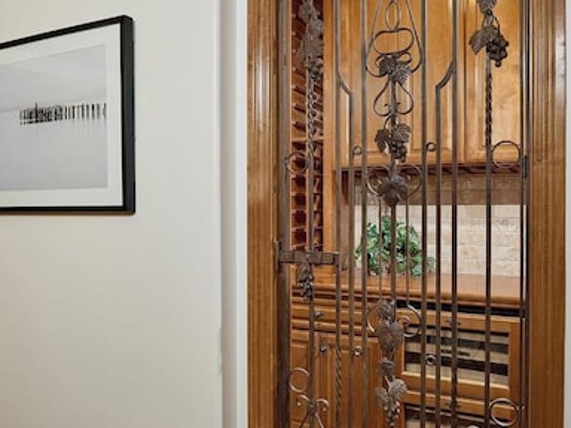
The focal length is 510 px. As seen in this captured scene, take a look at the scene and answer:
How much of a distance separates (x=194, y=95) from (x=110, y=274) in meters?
0.66

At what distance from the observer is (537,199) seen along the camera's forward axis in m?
1.14

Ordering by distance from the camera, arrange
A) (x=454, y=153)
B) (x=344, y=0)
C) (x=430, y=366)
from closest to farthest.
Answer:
1. (x=454, y=153)
2. (x=430, y=366)
3. (x=344, y=0)

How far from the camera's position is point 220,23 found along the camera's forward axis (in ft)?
5.00

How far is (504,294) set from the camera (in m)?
1.77

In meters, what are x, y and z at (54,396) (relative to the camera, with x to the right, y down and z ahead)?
(-0.80, 0.64, 1.88)

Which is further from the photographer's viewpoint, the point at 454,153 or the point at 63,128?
the point at 63,128

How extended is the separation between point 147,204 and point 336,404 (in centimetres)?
85

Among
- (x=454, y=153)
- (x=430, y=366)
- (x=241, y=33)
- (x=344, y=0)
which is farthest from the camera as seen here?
(x=344, y=0)

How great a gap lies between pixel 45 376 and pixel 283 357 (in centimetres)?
92

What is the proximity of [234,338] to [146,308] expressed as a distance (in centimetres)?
31

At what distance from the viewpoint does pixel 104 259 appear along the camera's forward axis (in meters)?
1.76

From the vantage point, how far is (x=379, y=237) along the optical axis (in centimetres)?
139

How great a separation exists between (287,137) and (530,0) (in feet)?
2.47

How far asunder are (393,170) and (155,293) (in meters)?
0.84

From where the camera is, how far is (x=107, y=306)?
1755 mm

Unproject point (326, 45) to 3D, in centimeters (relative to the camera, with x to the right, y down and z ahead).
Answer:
(23, -90, 270)

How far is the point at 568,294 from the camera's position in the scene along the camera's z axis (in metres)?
1.11

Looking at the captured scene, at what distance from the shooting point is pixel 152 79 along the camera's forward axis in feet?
5.35

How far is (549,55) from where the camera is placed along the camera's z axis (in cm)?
112

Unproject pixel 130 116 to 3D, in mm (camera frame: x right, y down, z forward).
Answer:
(-482, -307, 1660)

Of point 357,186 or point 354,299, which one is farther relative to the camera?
point 357,186

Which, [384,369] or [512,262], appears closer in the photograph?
[384,369]
